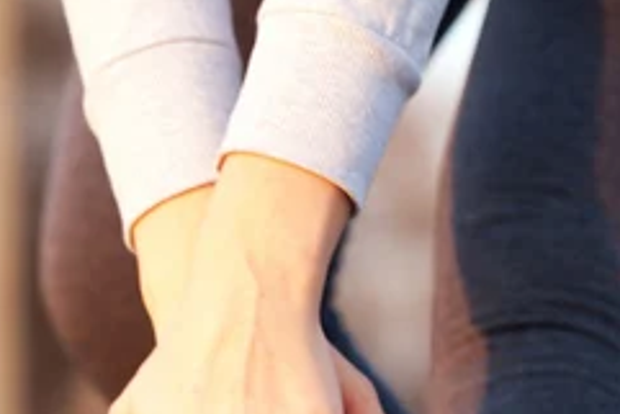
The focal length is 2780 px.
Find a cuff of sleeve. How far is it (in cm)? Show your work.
Location: (163, 119)
Endpoints: (124, 237), (201, 42)
Size in the image = √((201 - 124)² + (237 - 42)²) = 210 px
True size ≈ 8.9 cm
Depth = focal length · true size / size in the image = 2780 · 8.9 / 210 = 117.8 cm
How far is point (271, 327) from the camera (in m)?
1.09
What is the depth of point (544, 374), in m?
1.25
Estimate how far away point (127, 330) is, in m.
1.50
